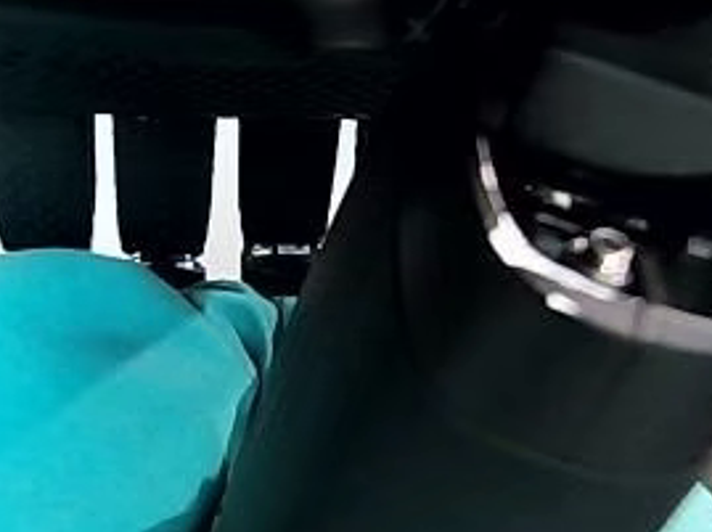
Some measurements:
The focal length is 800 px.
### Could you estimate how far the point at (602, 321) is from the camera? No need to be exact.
6 centimetres

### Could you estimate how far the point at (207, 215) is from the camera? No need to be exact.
13 centimetres

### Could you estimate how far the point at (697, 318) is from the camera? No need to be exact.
6 centimetres

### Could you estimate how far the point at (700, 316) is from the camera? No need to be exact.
6 centimetres

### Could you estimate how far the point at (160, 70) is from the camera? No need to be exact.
8 centimetres

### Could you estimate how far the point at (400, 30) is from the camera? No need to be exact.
6 centimetres

